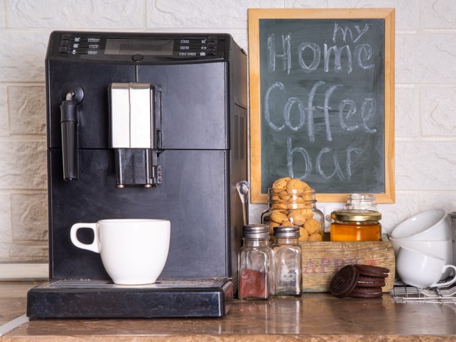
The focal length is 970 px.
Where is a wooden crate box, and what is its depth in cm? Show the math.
Pixel: (340, 257)
Edges: (302, 266), (394, 254)
Span in pixels = sqrt((394 - 302)^2 + (266 - 254)^2) = 93 px
Actual span: about 11.5 cm
Depth = focal length * actual span / span in pixels = 970 * 11.5 / 93 = 119.9 cm
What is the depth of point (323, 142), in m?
1.343
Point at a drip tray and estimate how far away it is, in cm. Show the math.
Pixel: (129, 299)
Edges: (27, 301), (232, 297)
Span in pixels = sqrt((232 - 27)^2 + (301 - 297)^2) = 205 px
Actual span: about 22.2 cm
Depth = focal length * actual span / span in pixels = 970 * 22.2 / 205 = 105.0 cm
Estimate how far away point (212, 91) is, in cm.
112.1
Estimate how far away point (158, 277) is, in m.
1.117
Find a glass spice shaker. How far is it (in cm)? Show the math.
Pixel: (255, 263)
Edges: (254, 299), (256, 224)
Span in pixels = sqrt((256 - 254)^2 + (299 - 224)^2) = 75 px
Actual span: about 8.9 cm
Depth = focal length * actual span / span in pixels = 970 * 8.9 / 75 = 115.1 cm
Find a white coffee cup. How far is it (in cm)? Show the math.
Pixel: (129, 247)
Edges: (70, 233), (166, 256)
Span in pixels = sqrt((166 - 70)^2 + (256 - 233)^2) = 99 px
Actual span: about 11.0 cm
Depth = focal length * actual span / span in pixels = 970 * 11.0 / 99 = 107.8 cm
